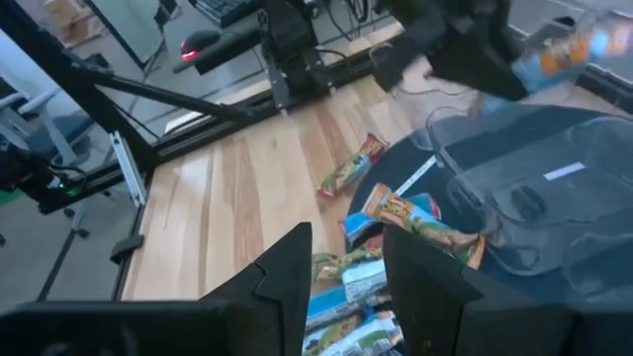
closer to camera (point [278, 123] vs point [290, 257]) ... point [290, 257]
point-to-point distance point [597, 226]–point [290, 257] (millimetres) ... 367
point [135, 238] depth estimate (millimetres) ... 541
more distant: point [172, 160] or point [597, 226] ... point [172, 160]
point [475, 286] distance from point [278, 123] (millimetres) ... 611
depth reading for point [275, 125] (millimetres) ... 648
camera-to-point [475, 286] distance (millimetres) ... 63
